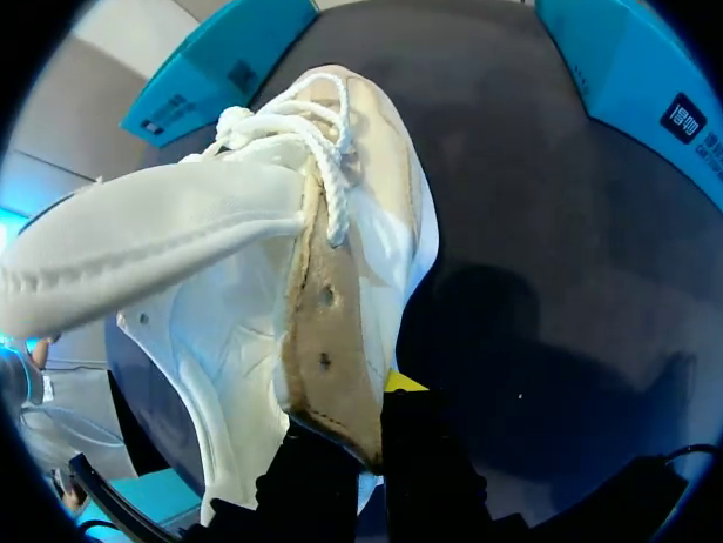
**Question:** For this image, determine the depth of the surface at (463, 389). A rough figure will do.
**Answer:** 14 cm

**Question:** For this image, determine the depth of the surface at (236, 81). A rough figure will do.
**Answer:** 23 cm

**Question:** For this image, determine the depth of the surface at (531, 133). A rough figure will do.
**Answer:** 14 cm

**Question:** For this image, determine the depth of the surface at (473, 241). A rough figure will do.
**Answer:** 15 cm

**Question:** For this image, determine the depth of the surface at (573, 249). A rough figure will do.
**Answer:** 12 cm

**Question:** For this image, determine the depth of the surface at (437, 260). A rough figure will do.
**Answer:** 16 cm

